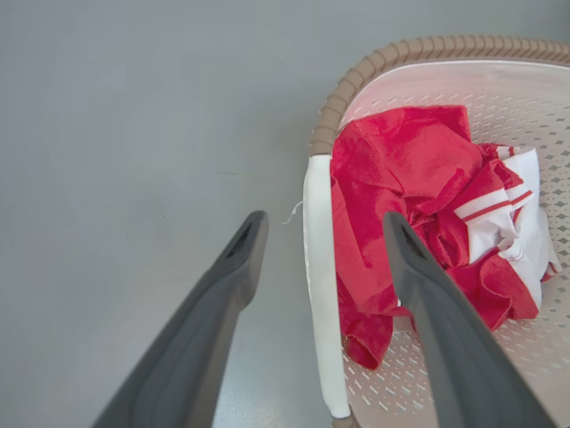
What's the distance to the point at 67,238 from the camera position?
9.4 in
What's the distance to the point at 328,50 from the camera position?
10.6 in
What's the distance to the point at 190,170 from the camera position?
9.9 in
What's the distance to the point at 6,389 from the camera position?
9.1 in
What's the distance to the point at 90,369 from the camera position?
9.5 in
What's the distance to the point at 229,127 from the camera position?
10.1 in
